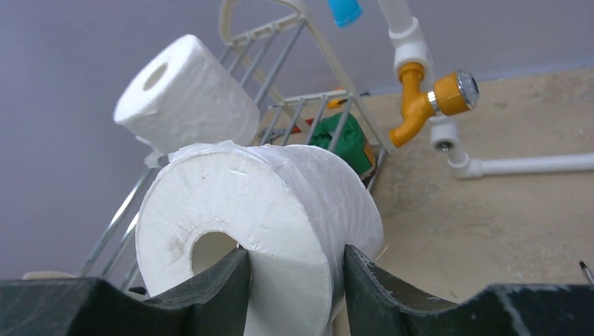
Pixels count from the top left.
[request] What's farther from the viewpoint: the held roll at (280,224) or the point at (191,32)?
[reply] The point at (191,32), I'd say.
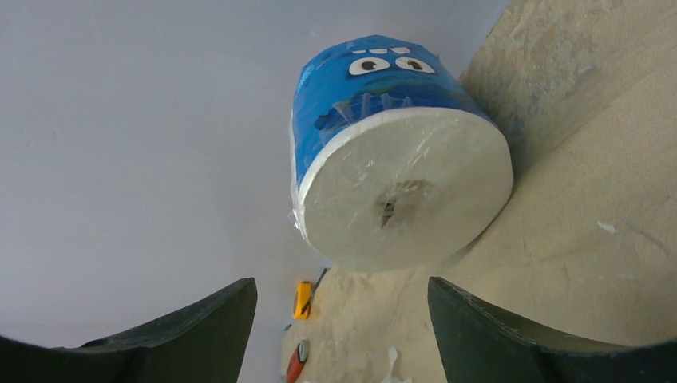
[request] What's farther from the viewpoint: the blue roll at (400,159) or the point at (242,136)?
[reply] The point at (242,136), I'd say.
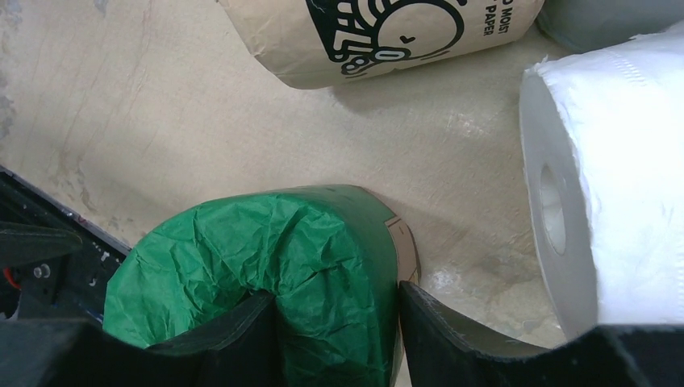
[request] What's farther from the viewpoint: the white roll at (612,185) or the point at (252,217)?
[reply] The point at (252,217), I'd say.
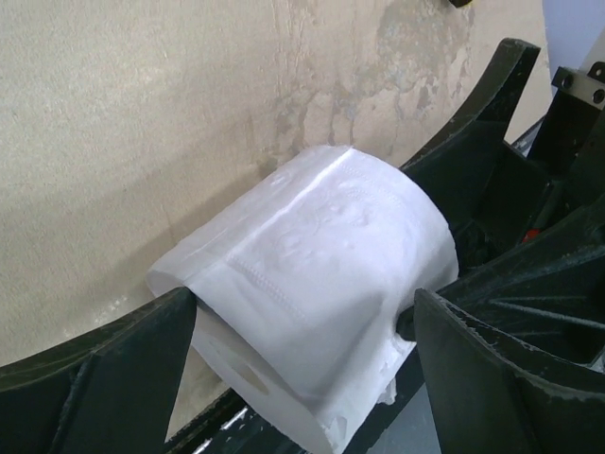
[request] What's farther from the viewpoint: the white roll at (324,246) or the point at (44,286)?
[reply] The point at (44,286), I'd say.
